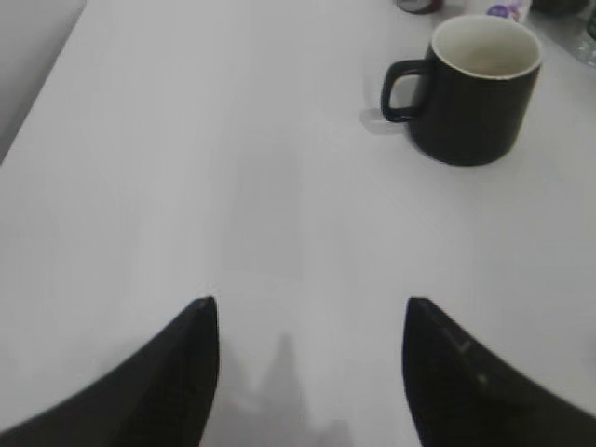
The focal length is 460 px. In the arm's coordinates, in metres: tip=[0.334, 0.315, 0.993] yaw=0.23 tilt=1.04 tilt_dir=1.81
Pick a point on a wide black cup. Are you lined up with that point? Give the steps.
Wide black cup: at (475, 88)
Where the gripper would land if lowered vertically: below the picture
Error right in the picture ≈ 0.118 m
Error up in the picture ≈ 0.222 m
Picture right, in the arm's axes = (cos(yaw), sin(yaw)) = (cos(0.23), sin(0.23)) = (0.974, 0.228)
Picture up, in the arm's axes = (-sin(yaw), cos(yaw)) = (-0.228, 0.974)
Move = error right * picture right + error up * picture up = 0.118 * (0.974, 0.228) + 0.222 * (-0.228, 0.974) = (0.064, 0.243) m
Target = tip + move = (0.334, 0.315) + (0.064, 0.243) = (0.398, 0.558) m
Length of the move = sqrt(0.064^2 + 0.243^2) = 0.251 m
Lined up (within 0.02 m)? 0.251 >= 0.02, so no
